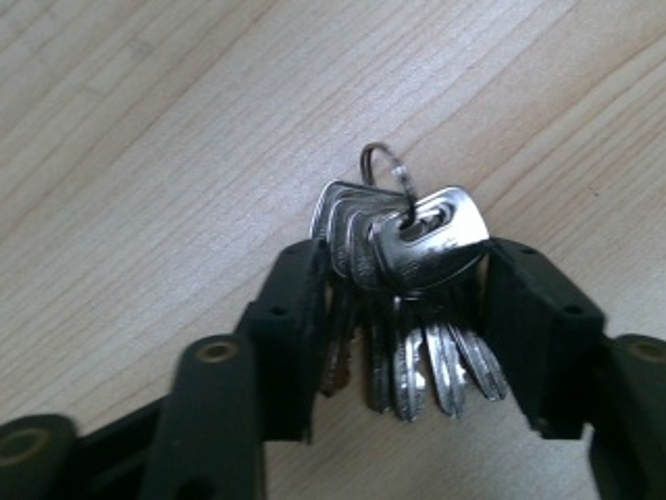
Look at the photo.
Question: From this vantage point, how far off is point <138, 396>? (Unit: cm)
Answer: Looks like 11.5 cm.

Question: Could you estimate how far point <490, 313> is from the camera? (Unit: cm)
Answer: About 8.8 cm.

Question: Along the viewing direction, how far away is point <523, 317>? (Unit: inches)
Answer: Maybe 2.9 in.

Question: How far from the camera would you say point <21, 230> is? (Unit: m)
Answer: Depth: 0.116 m.

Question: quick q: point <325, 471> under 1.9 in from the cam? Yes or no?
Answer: No.

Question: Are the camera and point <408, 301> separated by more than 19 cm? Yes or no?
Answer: No.

